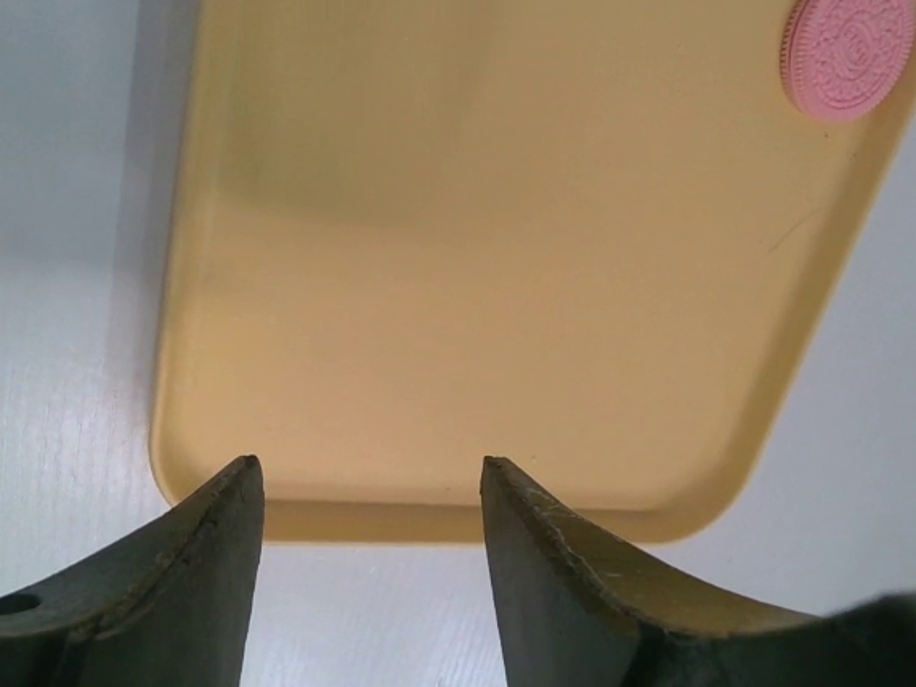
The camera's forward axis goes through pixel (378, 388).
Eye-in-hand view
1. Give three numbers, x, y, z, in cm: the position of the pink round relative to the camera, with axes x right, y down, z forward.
(14.7, -11.0, 21.3)
